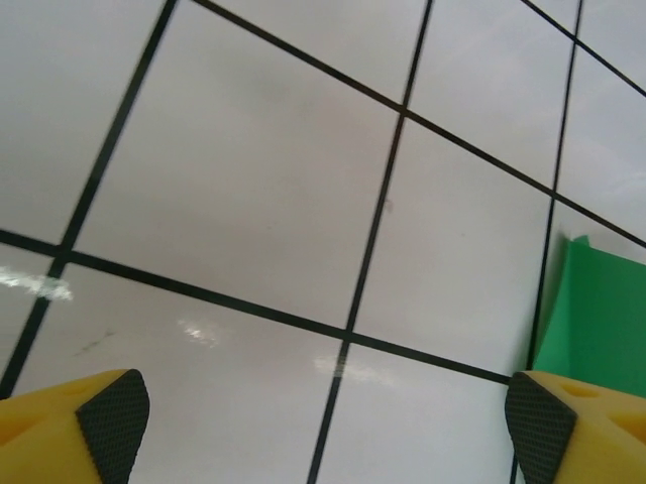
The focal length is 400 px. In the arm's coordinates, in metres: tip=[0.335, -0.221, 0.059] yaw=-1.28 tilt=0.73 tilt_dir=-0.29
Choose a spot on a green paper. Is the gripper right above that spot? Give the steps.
Green paper: at (593, 343)
Going straight down, the gripper lands at: (262, 359)
Error right in the picture ≈ 0.167 m
Error up in the picture ≈ -0.003 m
Picture right, in the arm's axes = (cos(yaw), sin(yaw)) = (cos(-1.28), sin(-1.28)) = (0.287, -0.958)
Picture up, in the arm's axes = (-sin(yaw), cos(yaw)) = (0.958, 0.287)
Move = error right × picture right + error up × picture up = 0.167 × (0.287, -0.958) + (-0.003) × (0.958, 0.287) = (0.045, -0.161) m
Target = tip + move = (0.335, -0.221) + (0.045, -0.161) = (0.380, -0.382) m
Distance to move = √(0.045² + (-0.161)²) = 0.167 m
Lined up (within 0.02 m)? 0.167 ≥ 0.02, so no
